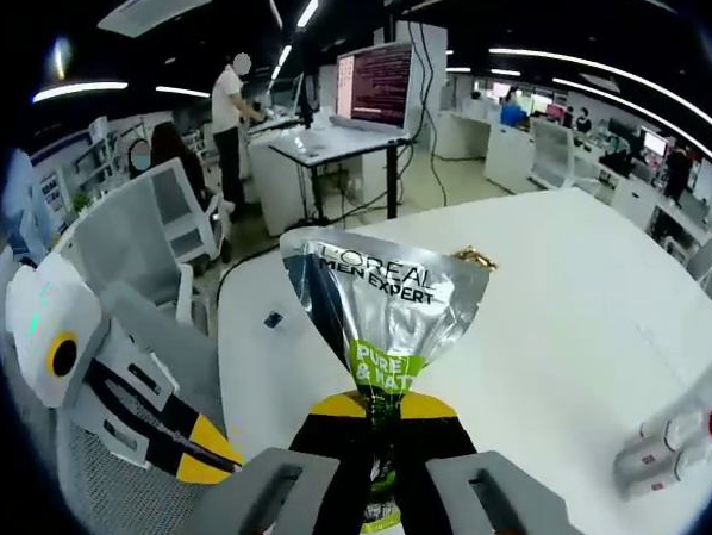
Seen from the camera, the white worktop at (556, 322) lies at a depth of 25 centimetres.
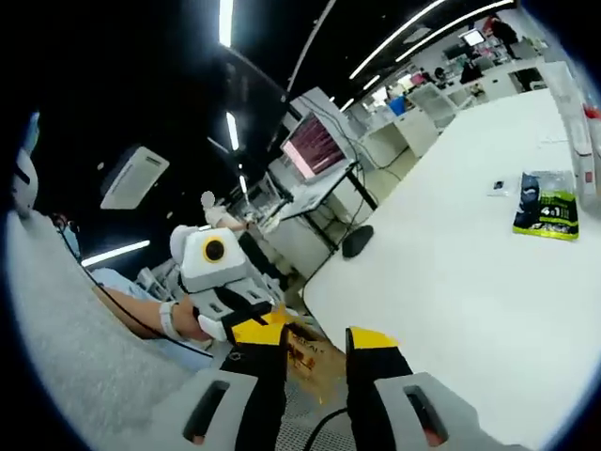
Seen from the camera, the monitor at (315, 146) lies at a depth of 71 centimetres.
